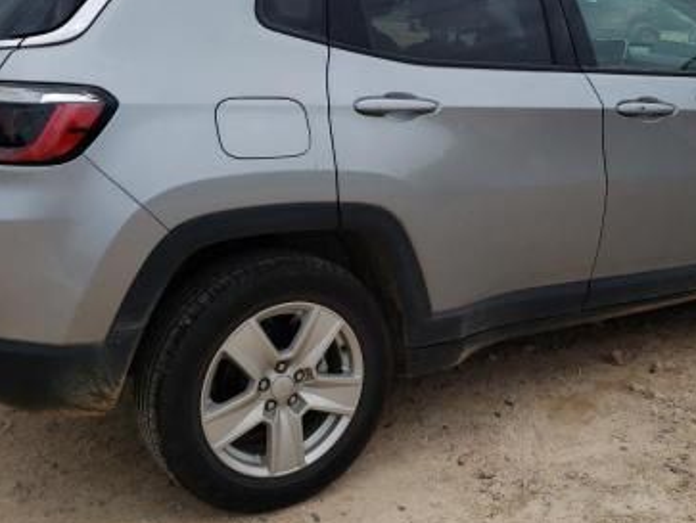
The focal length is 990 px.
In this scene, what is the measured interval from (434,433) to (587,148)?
1.13 m

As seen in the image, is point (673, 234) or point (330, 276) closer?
point (330, 276)

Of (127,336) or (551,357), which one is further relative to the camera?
(551,357)

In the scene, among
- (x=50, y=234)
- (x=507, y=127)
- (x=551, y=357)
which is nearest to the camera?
(x=50, y=234)

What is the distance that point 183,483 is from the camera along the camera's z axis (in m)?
2.89

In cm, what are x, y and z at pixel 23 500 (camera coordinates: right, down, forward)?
(-100, 74, 321)

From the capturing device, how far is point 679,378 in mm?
3908

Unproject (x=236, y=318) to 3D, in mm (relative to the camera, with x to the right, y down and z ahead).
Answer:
(-306, 157, 2800)

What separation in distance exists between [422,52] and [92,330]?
129 centimetres

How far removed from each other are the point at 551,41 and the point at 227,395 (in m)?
1.59

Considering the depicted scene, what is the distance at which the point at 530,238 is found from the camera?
3.28 metres

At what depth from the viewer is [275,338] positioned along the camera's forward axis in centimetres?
299

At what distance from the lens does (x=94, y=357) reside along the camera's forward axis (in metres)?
2.70

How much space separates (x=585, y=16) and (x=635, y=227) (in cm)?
77

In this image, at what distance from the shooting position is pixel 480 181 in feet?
10.2

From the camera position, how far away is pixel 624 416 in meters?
3.61

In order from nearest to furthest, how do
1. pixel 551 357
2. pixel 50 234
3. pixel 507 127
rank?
pixel 50 234 → pixel 507 127 → pixel 551 357

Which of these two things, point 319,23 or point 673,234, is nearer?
point 319,23

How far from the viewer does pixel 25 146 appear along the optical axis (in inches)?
99.8

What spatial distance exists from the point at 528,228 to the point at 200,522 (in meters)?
1.37

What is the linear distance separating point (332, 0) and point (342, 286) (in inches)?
33.8

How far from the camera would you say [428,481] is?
323 centimetres

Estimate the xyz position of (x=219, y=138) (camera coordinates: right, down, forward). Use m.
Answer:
(-0.35, -0.33, 2.70)
